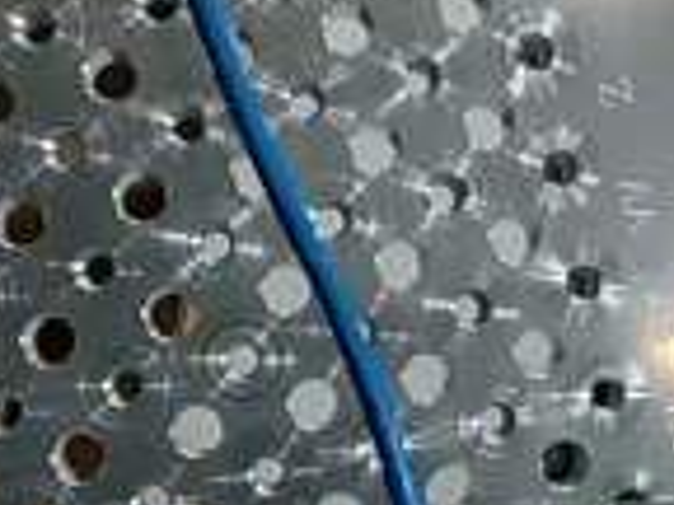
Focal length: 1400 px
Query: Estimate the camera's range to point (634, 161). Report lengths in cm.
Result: About 24.3 centimeters from the camera.
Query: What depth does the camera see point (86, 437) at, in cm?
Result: The camera is 23.6 centimeters from point (86, 437).
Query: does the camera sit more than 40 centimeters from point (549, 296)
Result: no
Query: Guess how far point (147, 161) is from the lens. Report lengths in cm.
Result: The depth is 23.9 centimeters.
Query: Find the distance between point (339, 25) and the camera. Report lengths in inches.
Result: I'd estimate 9.6 inches.
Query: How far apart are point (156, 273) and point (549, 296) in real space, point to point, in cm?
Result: approx 6.7 centimeters
